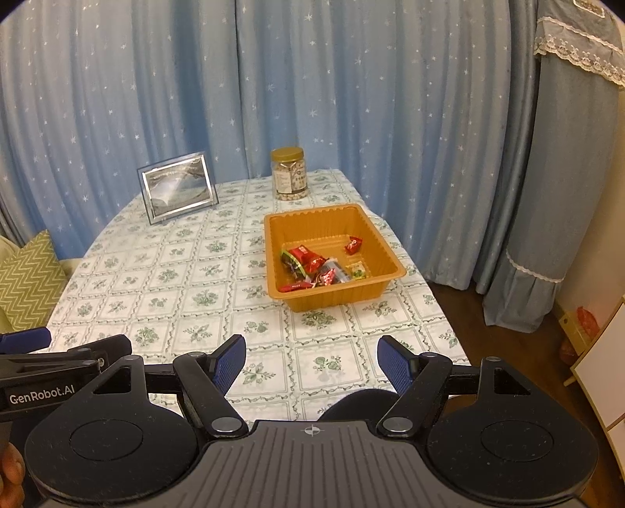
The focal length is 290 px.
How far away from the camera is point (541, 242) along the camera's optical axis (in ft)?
3.281

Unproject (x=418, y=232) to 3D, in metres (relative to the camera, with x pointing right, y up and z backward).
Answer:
(0.509, 0.183, -1.321)

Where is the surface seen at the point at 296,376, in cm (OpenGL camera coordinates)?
(-2.1, -14.5, -38.4)

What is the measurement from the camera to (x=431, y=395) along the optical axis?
0.067 metres

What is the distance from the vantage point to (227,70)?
767 millimetres

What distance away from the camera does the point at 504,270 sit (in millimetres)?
1243

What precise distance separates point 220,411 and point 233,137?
1.027m

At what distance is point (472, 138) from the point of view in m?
1.092

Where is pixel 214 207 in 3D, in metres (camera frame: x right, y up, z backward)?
(-0.292, 0.191, -0.831)

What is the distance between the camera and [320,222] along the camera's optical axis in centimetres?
64.6

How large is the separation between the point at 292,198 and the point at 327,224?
0.739 feet

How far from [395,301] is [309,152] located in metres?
0.743

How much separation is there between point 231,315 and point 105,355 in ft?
1.146

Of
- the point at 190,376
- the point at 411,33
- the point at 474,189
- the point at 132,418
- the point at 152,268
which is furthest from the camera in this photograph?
the point at 474,189

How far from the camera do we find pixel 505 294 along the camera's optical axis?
1241mm

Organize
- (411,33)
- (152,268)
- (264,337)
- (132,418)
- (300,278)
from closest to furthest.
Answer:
(132,418) < (264,337) < (300,278) < (152,268) < (411,33)

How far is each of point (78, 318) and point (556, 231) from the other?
1.647 m

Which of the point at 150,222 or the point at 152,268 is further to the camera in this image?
the point at 150,222

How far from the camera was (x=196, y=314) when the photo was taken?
1.606ft

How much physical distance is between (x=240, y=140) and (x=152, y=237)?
1.541 ft

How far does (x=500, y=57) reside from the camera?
78.1 centimetres

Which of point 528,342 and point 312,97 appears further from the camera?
point 528,342

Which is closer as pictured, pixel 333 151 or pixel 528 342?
pixel 333 151
